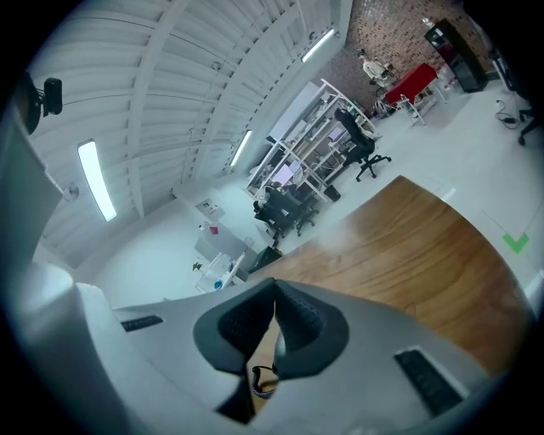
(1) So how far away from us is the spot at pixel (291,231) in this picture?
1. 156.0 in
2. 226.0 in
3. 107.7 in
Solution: 3. 107.7 in
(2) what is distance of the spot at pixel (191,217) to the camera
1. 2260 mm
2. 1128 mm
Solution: 1. 2260 mm
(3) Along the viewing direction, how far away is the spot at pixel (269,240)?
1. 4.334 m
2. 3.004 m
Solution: 2. 3.004 m
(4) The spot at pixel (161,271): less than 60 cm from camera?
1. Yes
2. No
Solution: 2. No
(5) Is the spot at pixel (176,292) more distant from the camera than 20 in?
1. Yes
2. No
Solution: 1. Yes
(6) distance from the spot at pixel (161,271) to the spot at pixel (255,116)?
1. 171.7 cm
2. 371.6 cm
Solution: 2. 371.6 cm
